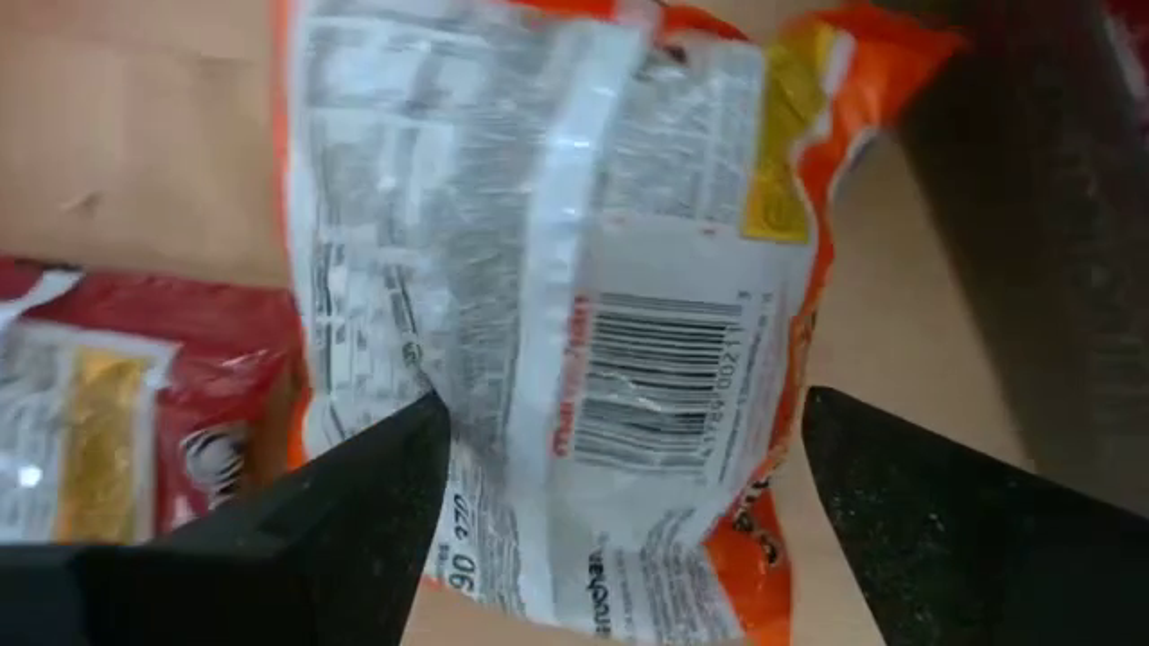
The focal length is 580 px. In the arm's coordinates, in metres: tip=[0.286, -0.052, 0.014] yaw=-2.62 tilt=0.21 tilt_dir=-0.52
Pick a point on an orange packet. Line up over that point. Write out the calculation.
Orange packet: at (593, 307)
Spot straight below the gripper: (630, 423)
Error right in the picture: about -0.005 m
Error up in the picture: about 0.025 m
Picture right, in the arm's axes = (cos(yaw), sin(yaw)) = (cos(-2.62), sin(-2.62)) = (-0.867, -0.498)
Picture up, in the arm's axes = (-sin(yaw), cos(yaw)) = (0.498, -0.867)
Move = error right * picture right + error up * picture up = -0.005 * (-0.867, -0.498) + 0.025 * (0.498, -0.867) = (0.017, -0.019) m
Goal = tip + move = (0.286, -0.052) + (0.017, -0.019) = (0.303, -0.071) m
Length of the move = sqrt(0.017^2 + (-0.019)^2) = 0.025 m
Lined up before moving (within 0.02 m)? 0.025 >= 0.02, so no
